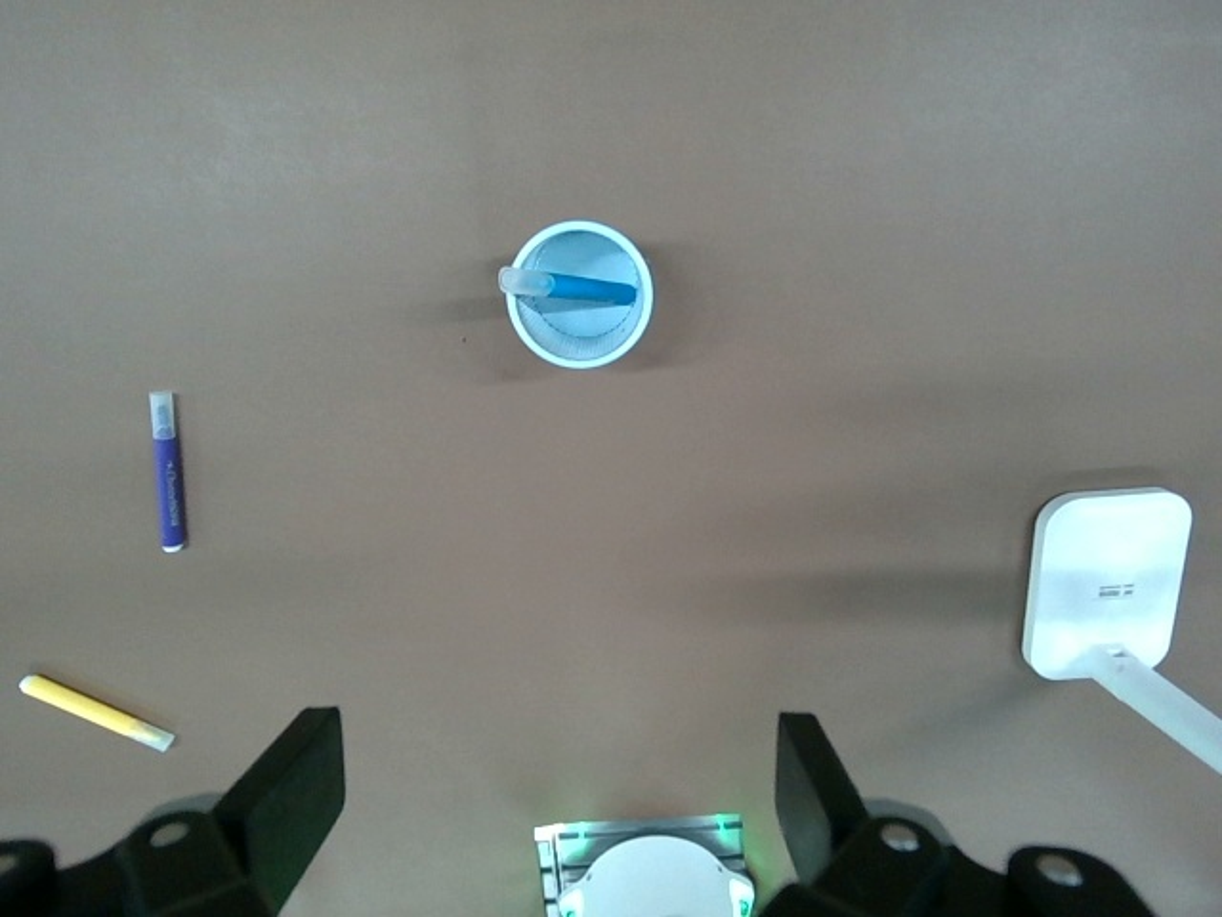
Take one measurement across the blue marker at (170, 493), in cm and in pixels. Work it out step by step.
Real size: about 13.2 cm
Endpoints: (162, 391), (175, 551)
Size in the image = sqrt((175 - 162)^2 + (551 - 391)^2) = 161 px
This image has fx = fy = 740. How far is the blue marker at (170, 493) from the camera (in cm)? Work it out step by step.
Depth = focal length * real size / size in the image = 740 * 13.2 / 161 = 60.7 cm
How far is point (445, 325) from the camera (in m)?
0.557
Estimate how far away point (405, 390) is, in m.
0.572
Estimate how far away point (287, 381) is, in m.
0.568
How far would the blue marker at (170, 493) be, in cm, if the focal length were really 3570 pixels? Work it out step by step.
Depth = focal length * real size / size in the image = 3570 * 13.2 / 161 = 292.7 cm
